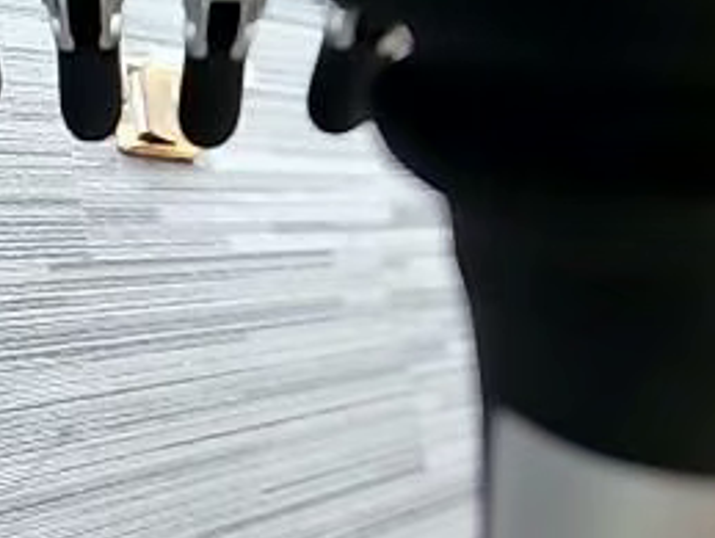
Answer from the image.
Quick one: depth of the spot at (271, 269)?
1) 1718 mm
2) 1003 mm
2
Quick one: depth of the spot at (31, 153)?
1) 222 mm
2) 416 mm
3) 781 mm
3
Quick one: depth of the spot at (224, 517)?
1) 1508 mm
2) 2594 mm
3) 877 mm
3
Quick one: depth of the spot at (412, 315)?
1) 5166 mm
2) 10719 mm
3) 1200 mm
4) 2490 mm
3
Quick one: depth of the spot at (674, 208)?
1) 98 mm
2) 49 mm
2
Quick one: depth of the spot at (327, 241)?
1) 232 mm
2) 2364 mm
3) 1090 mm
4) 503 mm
3
